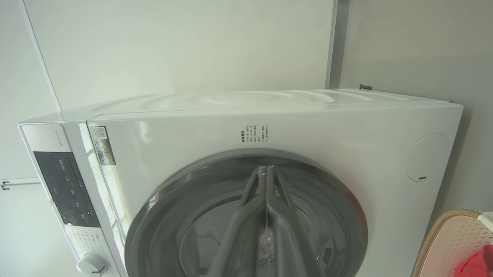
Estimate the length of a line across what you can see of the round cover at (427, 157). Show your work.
Actual size ≈ 11.2 cm
Edges: (420, 181), (436, 132)
Apparent size = √((436 - 420)² + (181 - 132)²) = 52 px
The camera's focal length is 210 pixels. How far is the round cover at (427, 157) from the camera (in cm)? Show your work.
Distance from the camera = focal length × actual size / apparent size = 210 × 11.2 / 52 = 45.2 cm
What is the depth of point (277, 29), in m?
0.831
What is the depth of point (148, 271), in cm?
43.2
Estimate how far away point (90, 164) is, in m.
0.378
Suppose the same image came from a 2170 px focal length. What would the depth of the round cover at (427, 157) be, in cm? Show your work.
Distance from the camera = focal length × actual size / apparent size = 2170 × 11.2 / 52 = 467.4 cm
